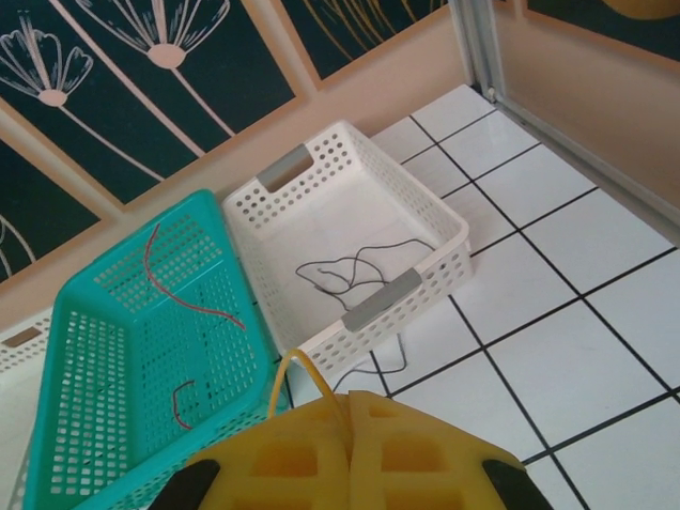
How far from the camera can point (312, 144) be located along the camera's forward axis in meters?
0.58

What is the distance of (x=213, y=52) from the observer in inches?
21.44

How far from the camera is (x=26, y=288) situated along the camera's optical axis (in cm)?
67.9

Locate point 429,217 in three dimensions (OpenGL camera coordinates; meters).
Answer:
(0.099, 0.042, -0.471)

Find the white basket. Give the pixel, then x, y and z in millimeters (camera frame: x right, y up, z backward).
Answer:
(420, 293), at (78, -37, -408)

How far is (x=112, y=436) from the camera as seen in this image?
477 millimetres

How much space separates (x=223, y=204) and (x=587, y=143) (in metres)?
0.47

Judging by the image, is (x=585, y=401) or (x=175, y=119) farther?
(x=175, y=119)

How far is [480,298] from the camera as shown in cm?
42.4

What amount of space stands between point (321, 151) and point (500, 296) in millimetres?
314

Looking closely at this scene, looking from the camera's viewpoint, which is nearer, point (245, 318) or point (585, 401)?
point (585, 401)

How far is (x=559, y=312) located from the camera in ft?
1.26

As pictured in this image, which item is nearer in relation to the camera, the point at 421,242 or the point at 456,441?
the point at 456,441

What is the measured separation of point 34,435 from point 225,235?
279mm

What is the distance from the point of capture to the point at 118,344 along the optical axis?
582 mm

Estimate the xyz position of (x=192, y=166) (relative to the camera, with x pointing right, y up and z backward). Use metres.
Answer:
(-0.220, 0.133, -0.632)

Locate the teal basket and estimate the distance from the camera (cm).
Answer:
(72, 319), 55.4 cm

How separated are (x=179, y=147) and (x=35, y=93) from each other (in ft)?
0.57

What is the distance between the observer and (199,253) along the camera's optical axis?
2.031 ft
